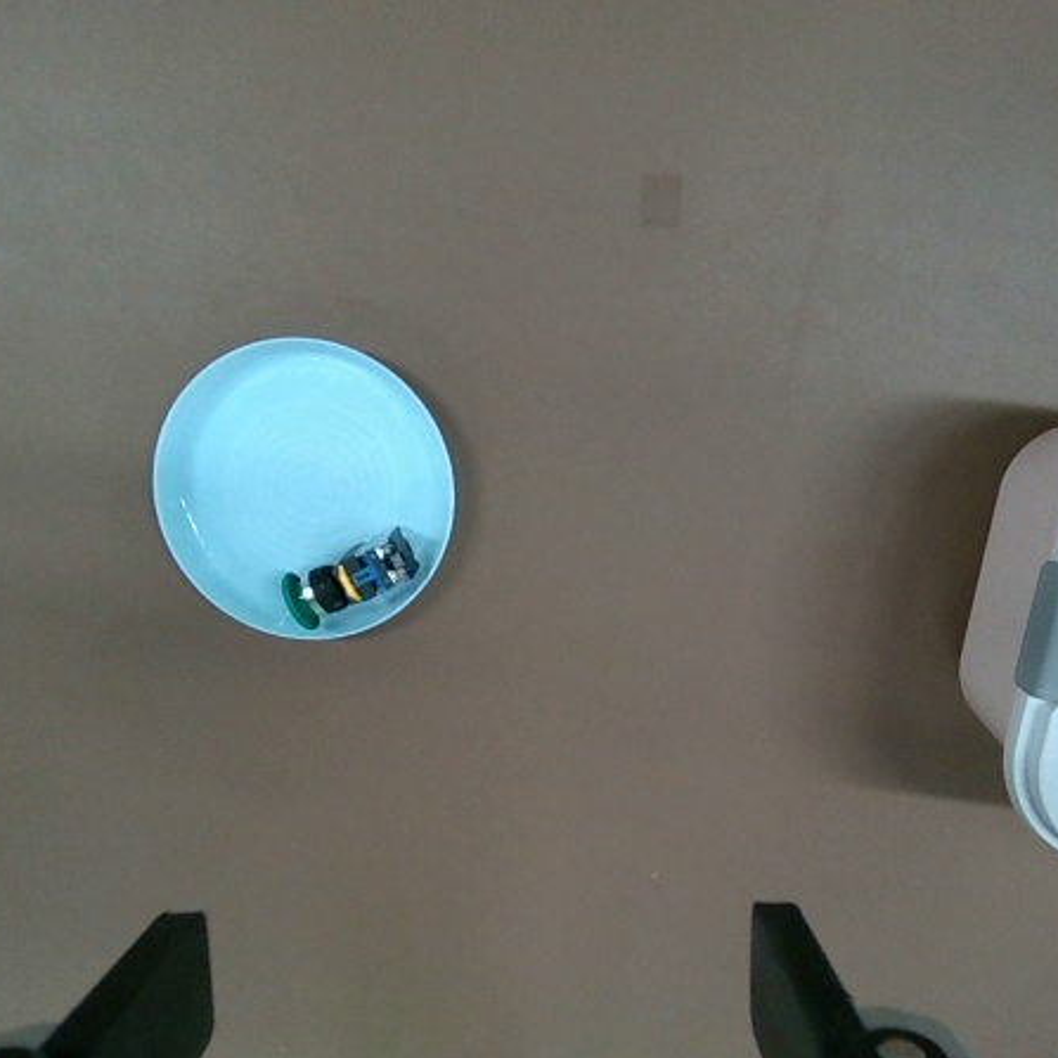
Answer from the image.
Operator: Could a parallel gripper set to 80 mm close around the light blue round dish at column 242, row 472? Reply YES or NO.
Robot: NO
Operator: Tell me the distance from the viewpoint to the light blue round dish at column 242, row 472. (in millimeters) Roughly is fine. Number only.
Robot: 572
